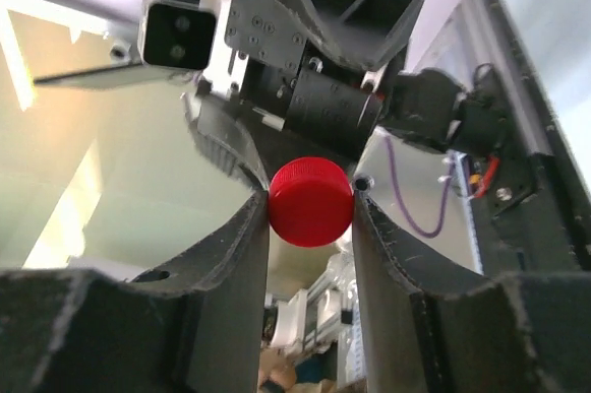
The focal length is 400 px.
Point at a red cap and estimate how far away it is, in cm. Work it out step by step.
Pixel: (309, 197)
Endpoints: (311, 157), (311, 246)
Span in pixels = 246 − 157 = 89 px
True span ≈ 3.1 cm
Depth = focal length × true span / span in pixels = 400 × 3.1 / 89 = 13.9 cm
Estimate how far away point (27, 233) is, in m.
1.299
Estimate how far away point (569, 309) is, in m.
0.032
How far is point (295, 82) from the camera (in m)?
0.237
